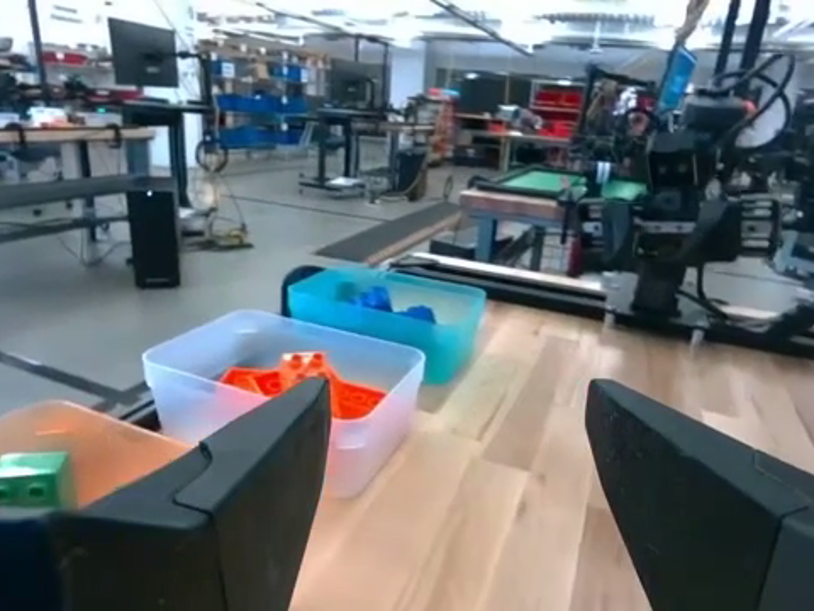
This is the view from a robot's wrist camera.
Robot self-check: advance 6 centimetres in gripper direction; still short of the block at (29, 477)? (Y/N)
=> Y.
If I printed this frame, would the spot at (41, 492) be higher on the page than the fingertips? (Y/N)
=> N.
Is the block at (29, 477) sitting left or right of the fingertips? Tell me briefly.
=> The block at (29, 477)? left.
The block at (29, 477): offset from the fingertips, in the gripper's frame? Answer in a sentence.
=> The gripper should go 20.0 centimetres left, 11.1 centimetres down and 12.3 centimetres forward.
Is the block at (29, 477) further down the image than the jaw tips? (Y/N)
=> Y.
